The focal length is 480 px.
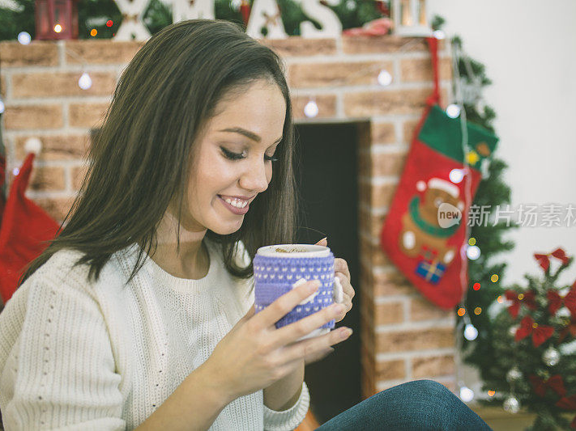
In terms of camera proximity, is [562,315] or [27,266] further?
[562,315]

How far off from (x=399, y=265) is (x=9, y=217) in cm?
118

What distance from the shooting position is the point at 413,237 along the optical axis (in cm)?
156

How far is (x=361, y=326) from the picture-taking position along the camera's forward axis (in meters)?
1.84

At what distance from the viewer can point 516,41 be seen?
73.0 inches

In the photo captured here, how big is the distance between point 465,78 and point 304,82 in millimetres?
641

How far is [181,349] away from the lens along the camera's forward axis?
0.80 metres

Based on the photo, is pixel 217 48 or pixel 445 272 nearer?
pixel 217 48

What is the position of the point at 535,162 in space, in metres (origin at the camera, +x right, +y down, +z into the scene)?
(0.99, -0.21, 1.90)

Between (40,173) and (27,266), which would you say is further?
(40,173)

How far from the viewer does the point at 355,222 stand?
1.85 meters

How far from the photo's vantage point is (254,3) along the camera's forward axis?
1530mm

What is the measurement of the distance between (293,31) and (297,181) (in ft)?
1.71

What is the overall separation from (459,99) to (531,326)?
31.4 inches

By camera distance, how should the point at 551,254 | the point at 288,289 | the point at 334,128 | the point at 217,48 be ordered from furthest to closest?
the point at 334,128, the point at 551,254, the point at 217,48, the point at 288,289

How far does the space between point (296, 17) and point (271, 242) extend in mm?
972

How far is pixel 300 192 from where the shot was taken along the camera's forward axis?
182 cm

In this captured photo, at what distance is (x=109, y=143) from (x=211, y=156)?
0.17 m

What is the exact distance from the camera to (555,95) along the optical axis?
1.89 meters

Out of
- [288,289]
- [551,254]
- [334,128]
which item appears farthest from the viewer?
[334,128]

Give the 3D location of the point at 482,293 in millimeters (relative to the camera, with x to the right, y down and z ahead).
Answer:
(707, 286, 1732)

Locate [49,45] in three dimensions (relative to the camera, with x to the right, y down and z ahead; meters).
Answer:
(-0.73, -0.52, 1.48)

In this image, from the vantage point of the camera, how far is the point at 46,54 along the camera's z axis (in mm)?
1481
